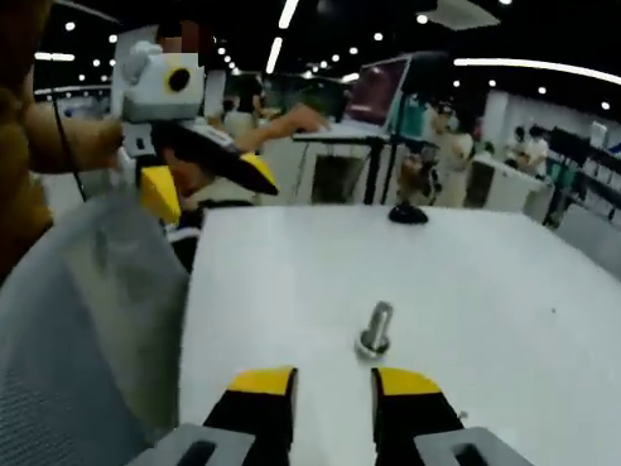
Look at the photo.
Locate the large bolt with one point. [374, 328]
Estimate the distance from the camera to point [442, 193]. Use a full sentence. The camera's distance to point [442, 193] comes out to 2114mm.
How much distance separates the camera from point [501, 243]? Use a full sentence. Point [501, 243] is at a depth of 587mm.
